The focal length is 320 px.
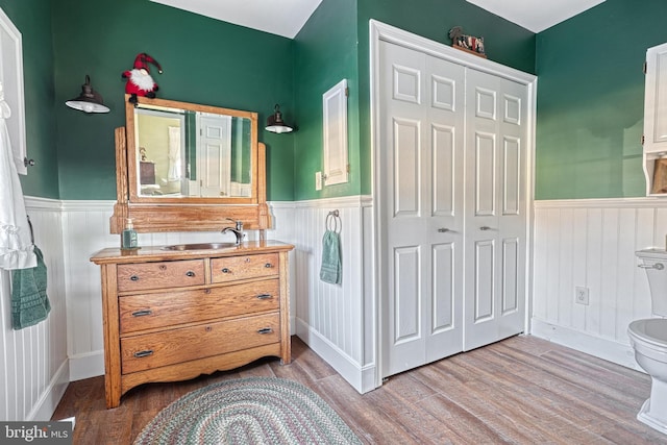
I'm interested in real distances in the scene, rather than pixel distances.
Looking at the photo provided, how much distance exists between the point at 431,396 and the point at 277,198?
5.80ft

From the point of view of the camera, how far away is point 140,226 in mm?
2115

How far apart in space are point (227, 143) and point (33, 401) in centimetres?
180

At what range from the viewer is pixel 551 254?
2561 mm

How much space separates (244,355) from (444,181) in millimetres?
1747

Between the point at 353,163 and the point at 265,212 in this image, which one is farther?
the point at 265,212

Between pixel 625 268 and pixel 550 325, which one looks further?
pixel 550 325

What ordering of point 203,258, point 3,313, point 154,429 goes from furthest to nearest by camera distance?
1. point 203,258
2. point 154,429
3. point 3,313

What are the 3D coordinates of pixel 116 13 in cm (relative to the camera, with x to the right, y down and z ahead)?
(-140, -135, 205)

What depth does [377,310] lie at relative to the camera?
1.92m

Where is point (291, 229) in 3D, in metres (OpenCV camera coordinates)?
(-0.36, 0.06, 2.69)

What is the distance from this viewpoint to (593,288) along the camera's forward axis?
2305 millimetres

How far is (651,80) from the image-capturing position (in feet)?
6.12

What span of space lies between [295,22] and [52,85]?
1622 mm

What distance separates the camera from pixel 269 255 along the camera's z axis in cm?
210

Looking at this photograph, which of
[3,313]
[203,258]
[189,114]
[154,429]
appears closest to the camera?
[3,313]

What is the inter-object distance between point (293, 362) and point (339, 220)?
1.07m

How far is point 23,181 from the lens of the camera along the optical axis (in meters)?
1.46

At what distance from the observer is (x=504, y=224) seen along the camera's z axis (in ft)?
8.23

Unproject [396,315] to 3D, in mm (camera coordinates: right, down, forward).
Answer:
(397, 585, 2012)

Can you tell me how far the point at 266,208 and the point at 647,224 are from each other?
2584 millimetres

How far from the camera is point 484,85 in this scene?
7.67ft
